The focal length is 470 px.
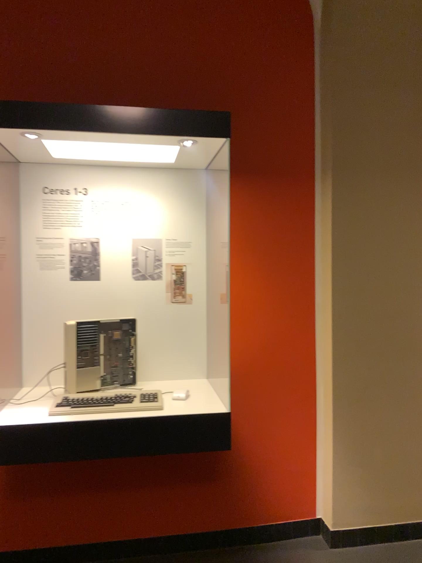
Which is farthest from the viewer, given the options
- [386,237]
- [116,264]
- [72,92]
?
[386,237]

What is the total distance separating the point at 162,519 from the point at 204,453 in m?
0.44

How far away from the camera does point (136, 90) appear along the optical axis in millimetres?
2361

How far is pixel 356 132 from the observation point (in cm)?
244

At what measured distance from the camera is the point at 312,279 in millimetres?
2541

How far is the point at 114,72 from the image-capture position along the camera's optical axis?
2.34 metres

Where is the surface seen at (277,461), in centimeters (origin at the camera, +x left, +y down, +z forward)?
(-36, 100, 251)

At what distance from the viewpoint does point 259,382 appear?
2.49 meters

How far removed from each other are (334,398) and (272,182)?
1177 mm

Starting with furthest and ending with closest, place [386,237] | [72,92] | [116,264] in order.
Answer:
[386,237] → [72,92] → [116,264]

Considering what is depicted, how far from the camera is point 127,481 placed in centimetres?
237

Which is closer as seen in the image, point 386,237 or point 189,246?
point 189,246

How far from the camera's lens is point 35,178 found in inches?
75.5

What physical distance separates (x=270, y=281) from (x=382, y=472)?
1175mm

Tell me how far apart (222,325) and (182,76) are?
50.7 inches

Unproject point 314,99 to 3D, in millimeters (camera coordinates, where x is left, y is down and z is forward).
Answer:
(-565, -956, 2545)

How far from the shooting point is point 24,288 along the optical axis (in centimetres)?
199

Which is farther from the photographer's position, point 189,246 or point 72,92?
point 72,92

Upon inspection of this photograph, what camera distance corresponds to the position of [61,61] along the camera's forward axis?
230cm

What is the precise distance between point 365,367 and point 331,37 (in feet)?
5.73

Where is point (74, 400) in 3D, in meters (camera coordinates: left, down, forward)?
(0.56, 0.51, 1.93)

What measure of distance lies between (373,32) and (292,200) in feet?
3.14

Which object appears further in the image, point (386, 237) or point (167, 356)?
point (386, 237)
